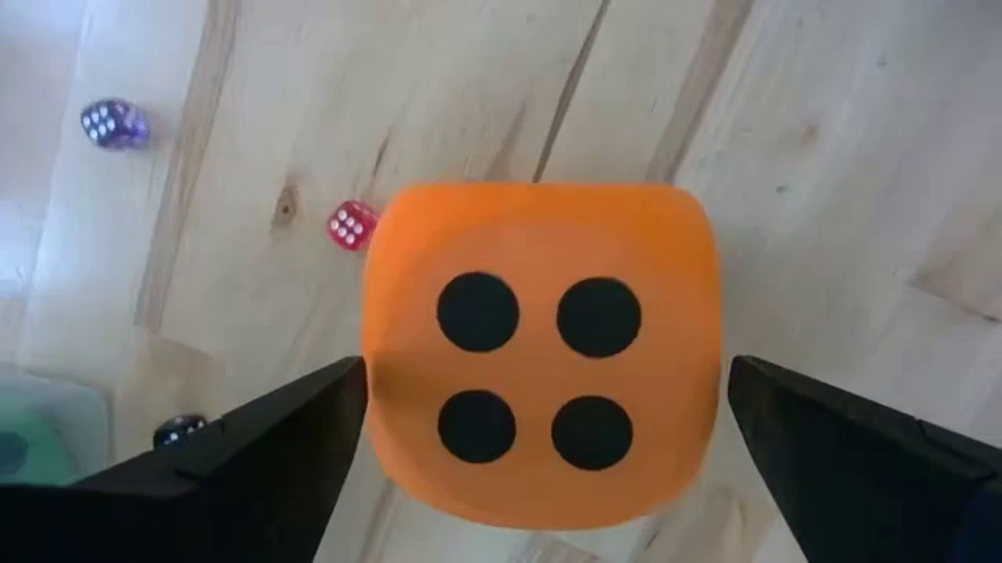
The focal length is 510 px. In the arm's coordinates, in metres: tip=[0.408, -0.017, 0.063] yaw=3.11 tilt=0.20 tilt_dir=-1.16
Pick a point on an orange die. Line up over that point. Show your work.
Orange die: at (539, 360)
Spot straight below the gripper: (552, 373)
Offset right in the image ≈ -0.003 m
Offset up in the image ≈ 0.003 m
Image right, in the arm's axes = (cos(yaw), sin(yaw)) = (cos(3.11), sin(3.11)) = (-1.000, 0.032)
Image up, in the arm's axes = (-sin(yaw), cos(yaw)) = (-0.032, -1.000)
Move = offset right · image right + offset up · image up = -0.003 · (-1.000, 0.032) + 0.003 · (-0.032, -1.000) = (0.003, -0.003) m
New position = tip + move = (0.408, -0.017) + (0.003, -0.003) = (0.411, -0.020) m
Length of the move = √(0.003² + (-0.003)²) = 0.004 m
Lined up before moving (within 0.02 m)? 0.004 < 0.02, so yes
